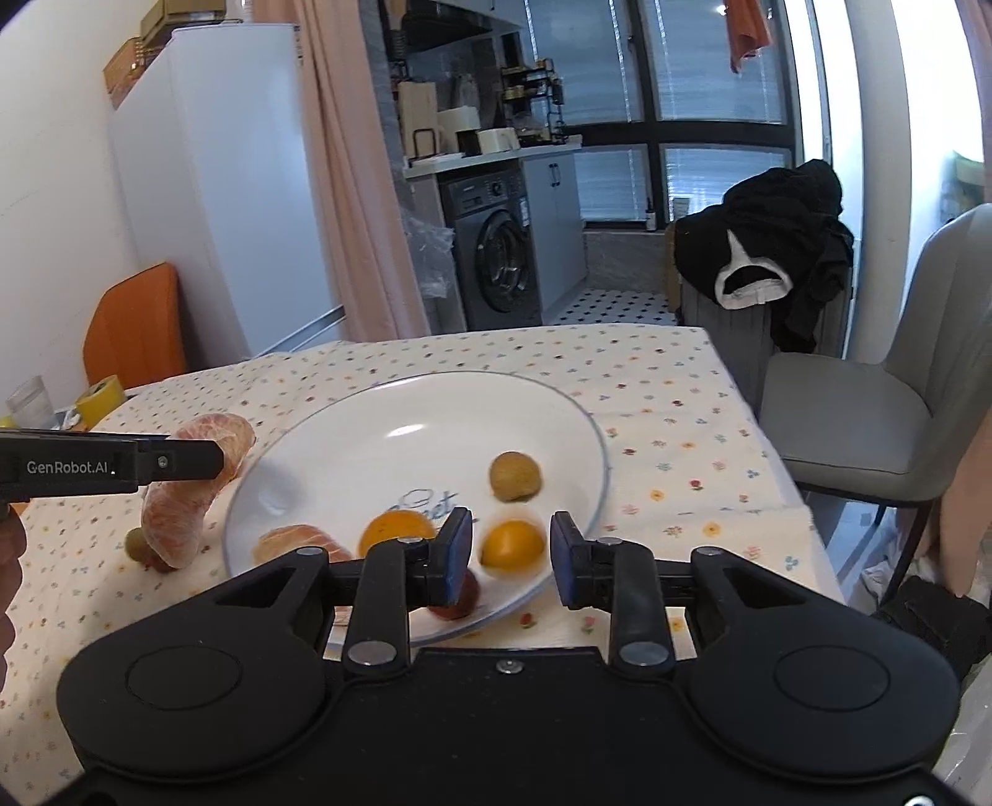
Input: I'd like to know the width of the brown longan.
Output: 2.8 cm
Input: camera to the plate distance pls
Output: 24.6 cm
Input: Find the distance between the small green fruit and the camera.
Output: 23.1 cm
